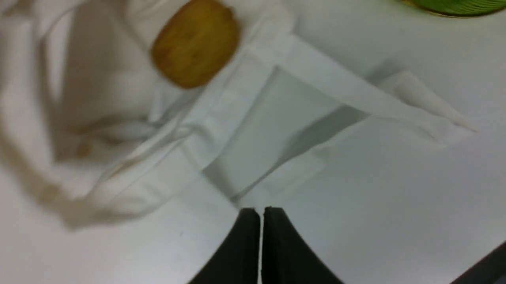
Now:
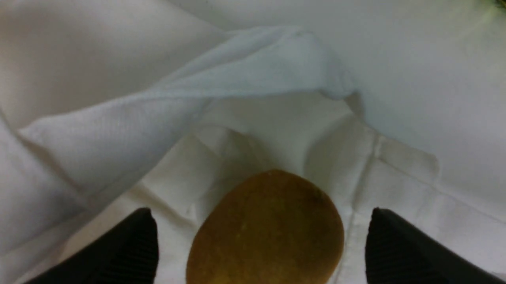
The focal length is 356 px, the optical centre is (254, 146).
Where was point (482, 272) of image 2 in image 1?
on the gripper
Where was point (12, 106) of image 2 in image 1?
out of view
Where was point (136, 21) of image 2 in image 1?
out of view
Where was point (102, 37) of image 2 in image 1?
out of view
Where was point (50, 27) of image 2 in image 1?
out of view
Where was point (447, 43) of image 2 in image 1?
out of view
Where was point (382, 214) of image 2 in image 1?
on the gripper
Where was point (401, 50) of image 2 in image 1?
out of view
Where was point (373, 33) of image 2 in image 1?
out of view
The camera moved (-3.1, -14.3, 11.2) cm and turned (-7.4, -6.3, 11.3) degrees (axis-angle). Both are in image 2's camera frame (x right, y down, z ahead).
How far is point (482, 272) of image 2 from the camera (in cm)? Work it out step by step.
In image 1: it moves with the camera, so can't triangulate
Estimated depth ≈ 7.9 cm
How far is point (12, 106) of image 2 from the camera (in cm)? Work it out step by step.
In image 1: out of view, so can't triangulate
Estimated depth ≈ 19.6 cm
